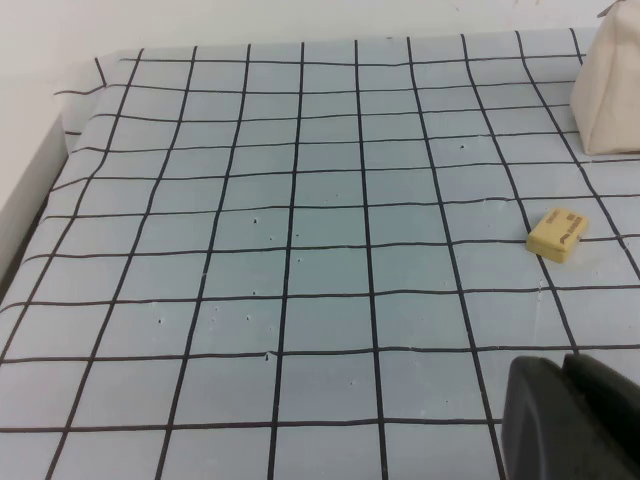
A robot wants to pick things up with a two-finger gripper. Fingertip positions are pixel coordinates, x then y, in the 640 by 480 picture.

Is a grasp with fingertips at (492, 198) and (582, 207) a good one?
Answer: No

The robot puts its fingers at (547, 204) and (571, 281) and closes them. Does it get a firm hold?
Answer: Yes

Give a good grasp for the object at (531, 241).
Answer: [[521, 223], [596, 256]]

